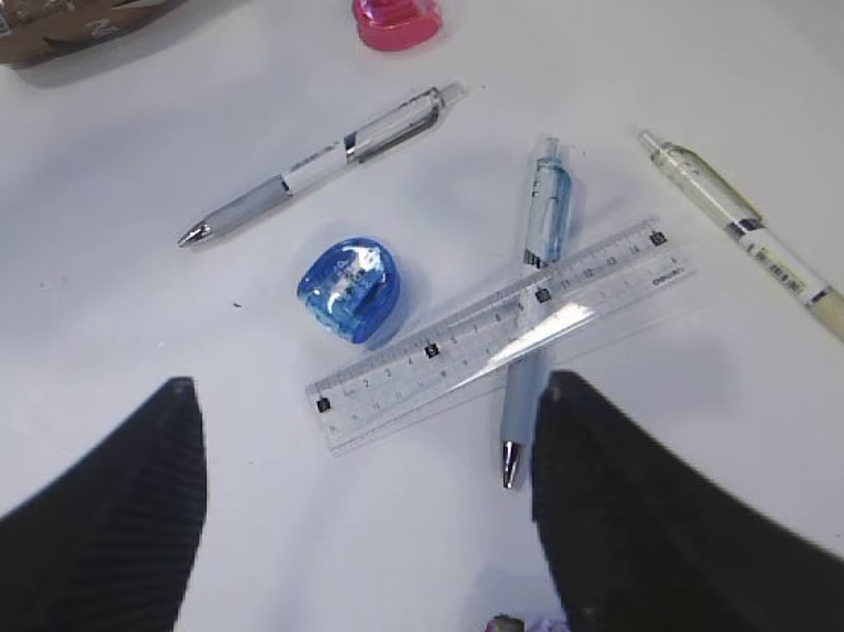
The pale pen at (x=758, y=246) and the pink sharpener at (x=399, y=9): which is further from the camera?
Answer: The pink sharpener.
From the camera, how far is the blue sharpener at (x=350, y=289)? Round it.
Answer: Around 12 in.
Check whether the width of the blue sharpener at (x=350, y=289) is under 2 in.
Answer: Yes.
